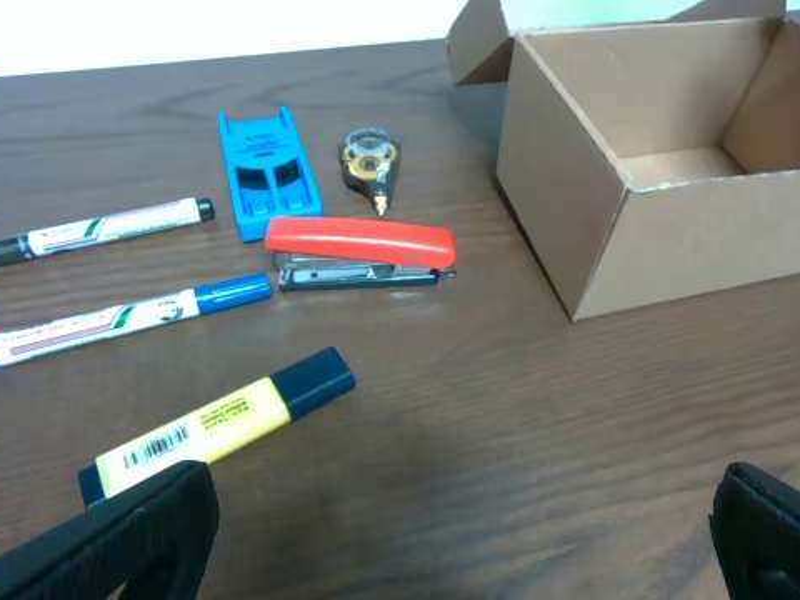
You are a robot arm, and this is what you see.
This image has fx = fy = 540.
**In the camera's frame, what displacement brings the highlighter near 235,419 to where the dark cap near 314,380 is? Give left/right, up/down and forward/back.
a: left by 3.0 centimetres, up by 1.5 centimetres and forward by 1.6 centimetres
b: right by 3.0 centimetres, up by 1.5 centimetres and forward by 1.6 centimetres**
b

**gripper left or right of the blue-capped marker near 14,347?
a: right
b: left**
a

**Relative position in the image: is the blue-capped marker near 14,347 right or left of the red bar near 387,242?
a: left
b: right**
a

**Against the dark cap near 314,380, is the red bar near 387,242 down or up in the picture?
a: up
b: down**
a

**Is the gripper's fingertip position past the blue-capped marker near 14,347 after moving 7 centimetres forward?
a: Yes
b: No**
b

